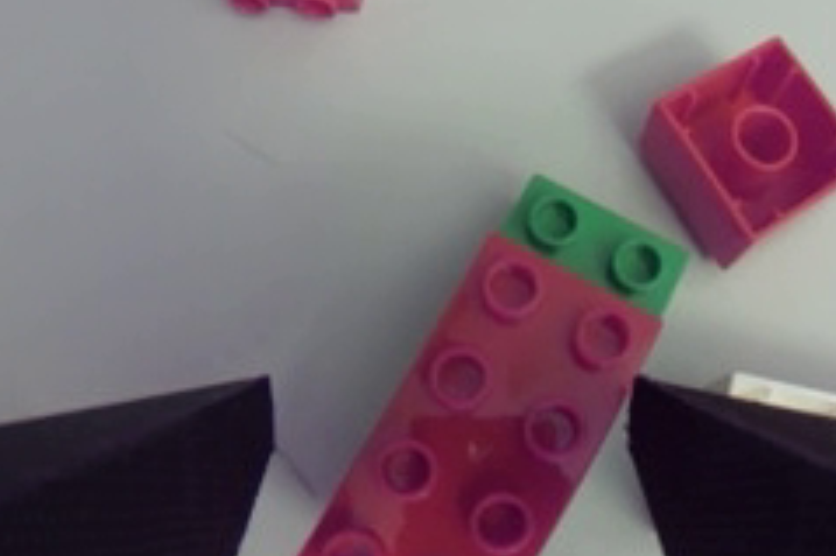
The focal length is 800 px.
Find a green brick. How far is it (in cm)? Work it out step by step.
Position in the image: (557, 225)
Endpoints: (517, 203), (675, 285)
Size in pixels = sqrt((675 - 517)^2 + (285 - 203)^2) = 178 px
Actual size ≈ 3.1 cm
Depth = focal length * actual size / size in pixels = 800 * 3.1 / 178 = 13.9 cm
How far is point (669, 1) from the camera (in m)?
0.176
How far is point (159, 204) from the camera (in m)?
0.161
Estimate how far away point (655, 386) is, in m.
0.112
